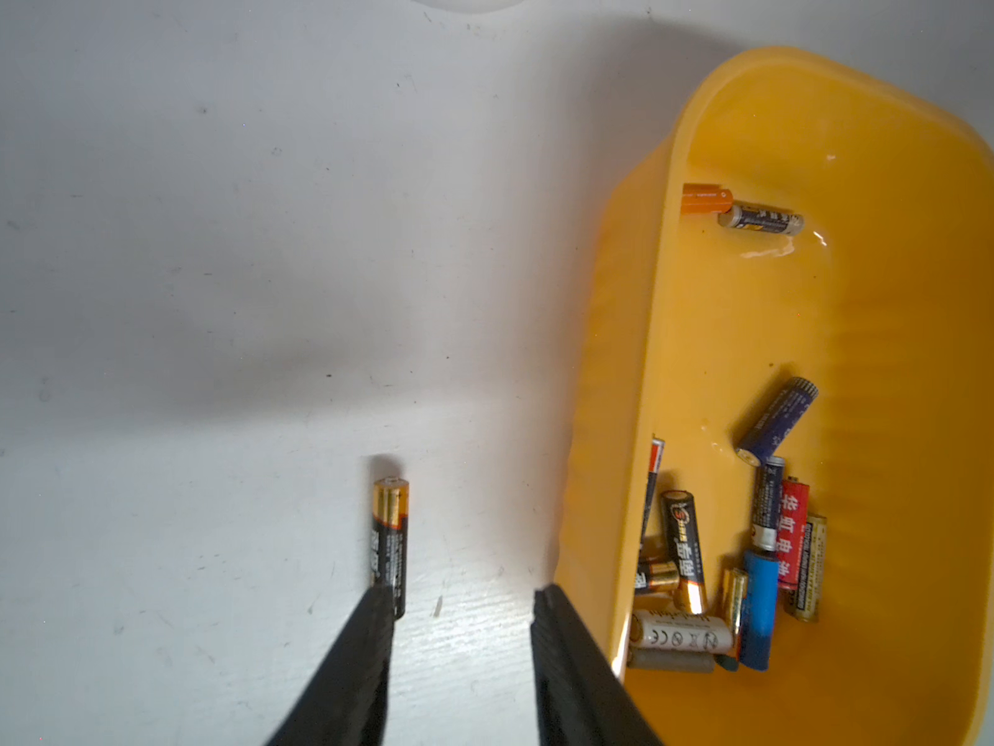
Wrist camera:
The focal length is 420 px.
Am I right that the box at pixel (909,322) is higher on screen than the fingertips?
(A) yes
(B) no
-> (A)
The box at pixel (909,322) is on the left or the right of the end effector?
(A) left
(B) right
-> (B)
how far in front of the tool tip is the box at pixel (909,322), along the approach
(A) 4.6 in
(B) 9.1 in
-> (A)
